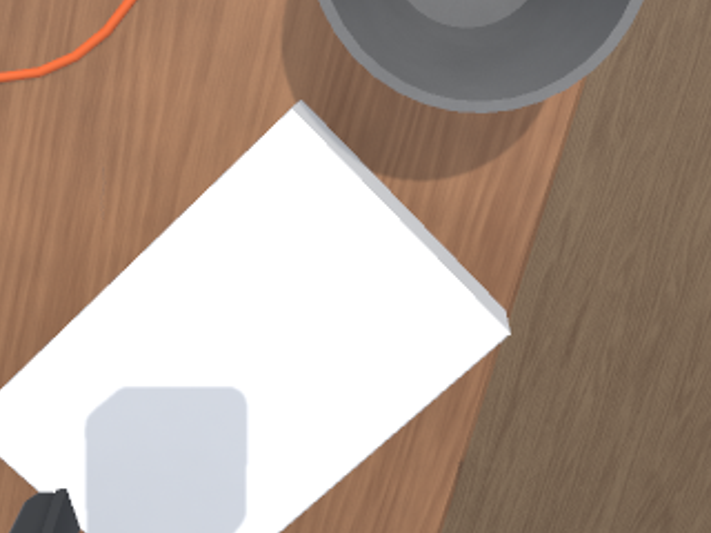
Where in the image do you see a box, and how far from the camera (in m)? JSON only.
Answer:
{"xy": [243, 363], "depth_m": 0.363}

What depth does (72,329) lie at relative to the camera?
1.193 ft

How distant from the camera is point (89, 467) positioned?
0.379 m

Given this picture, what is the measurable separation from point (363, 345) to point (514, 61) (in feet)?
0.391

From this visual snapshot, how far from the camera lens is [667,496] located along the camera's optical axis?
1183 mm

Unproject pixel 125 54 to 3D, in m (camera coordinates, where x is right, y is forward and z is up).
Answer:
(-0.081, 0.361, 0.075)

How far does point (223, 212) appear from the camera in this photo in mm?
347

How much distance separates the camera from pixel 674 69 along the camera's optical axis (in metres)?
1.042

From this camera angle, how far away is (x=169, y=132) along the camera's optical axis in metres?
0.368

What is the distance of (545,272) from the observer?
3.659 ft

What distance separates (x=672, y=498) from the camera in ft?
3.881

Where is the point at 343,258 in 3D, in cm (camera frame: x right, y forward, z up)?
(-0.4, 34.9, 0.3)
